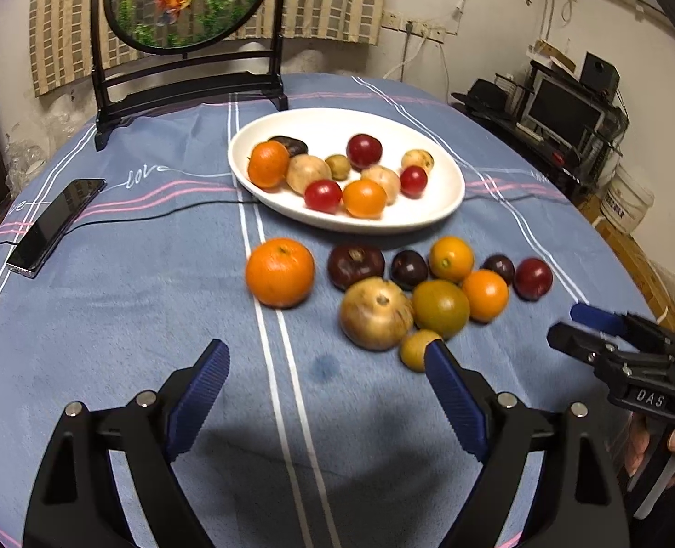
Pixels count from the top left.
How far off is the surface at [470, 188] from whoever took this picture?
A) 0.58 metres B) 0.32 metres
B
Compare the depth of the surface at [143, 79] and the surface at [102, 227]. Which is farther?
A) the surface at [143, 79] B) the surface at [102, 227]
A
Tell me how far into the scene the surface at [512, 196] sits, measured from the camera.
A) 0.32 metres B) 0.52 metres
A
